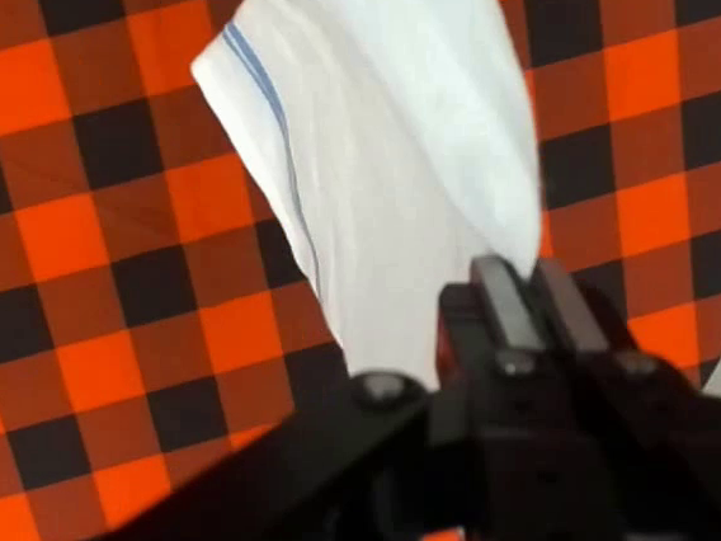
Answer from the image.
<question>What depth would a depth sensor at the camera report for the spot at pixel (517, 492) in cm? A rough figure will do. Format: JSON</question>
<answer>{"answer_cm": 10}</answer>
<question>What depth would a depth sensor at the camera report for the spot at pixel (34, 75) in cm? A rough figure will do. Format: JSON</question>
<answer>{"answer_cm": 46}</answer>
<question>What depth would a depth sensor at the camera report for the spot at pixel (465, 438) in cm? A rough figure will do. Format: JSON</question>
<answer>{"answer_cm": 12}</answer>
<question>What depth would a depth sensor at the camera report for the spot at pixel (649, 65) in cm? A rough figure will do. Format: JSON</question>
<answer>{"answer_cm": 50}</answer>
